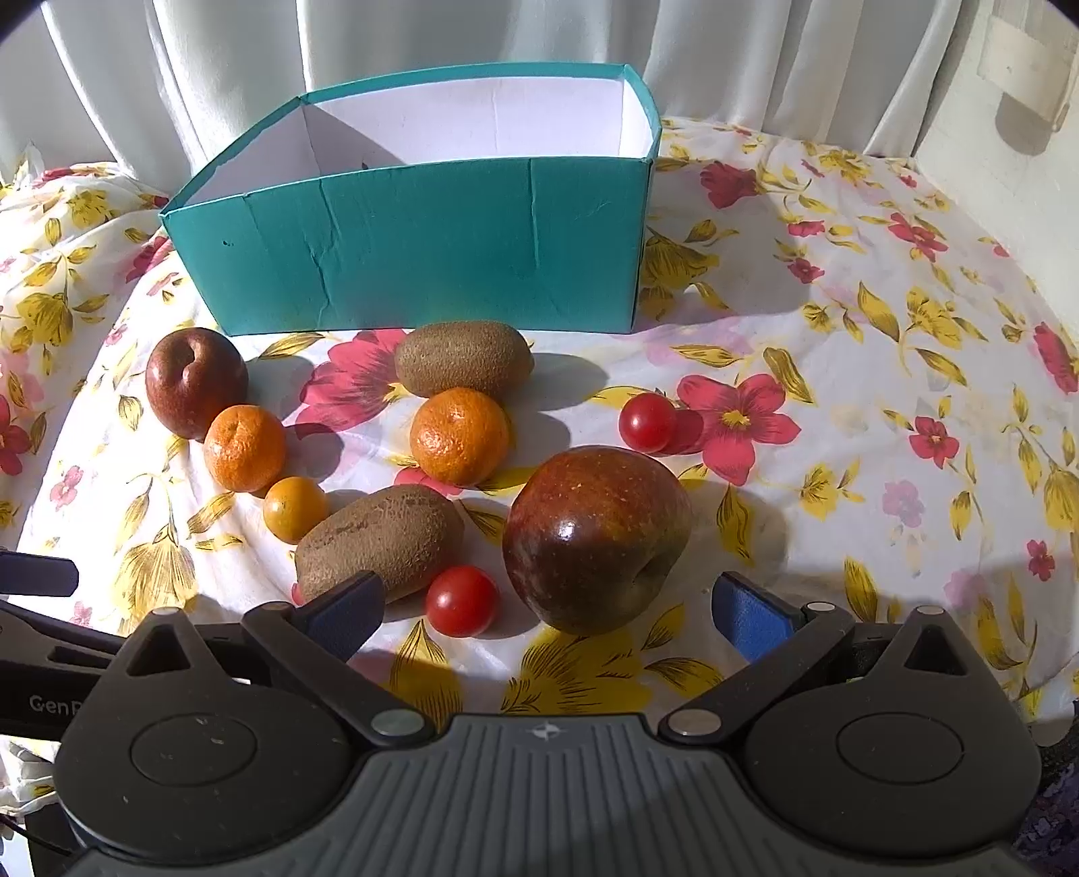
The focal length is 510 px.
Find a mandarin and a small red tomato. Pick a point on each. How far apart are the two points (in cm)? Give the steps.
Mandarin: pixel (458, 436), depth: about 20.8 cm
Small red tomato: pixel (462, 595), depth: about 18.0 cm
Gap across the image: about 6.0 cm
Depth gap = 20.8 - 18.0 = 2.8 cm
Straight-line distance = sqrt(gap across the image^2 + depth gap^2) = sqrt(6.0^2 + 2.8^2) = 6.6 cm
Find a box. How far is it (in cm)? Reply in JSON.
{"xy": [481, 190], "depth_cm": 20.1}
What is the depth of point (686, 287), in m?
0.30
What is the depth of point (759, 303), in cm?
29.2
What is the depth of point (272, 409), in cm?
26.0
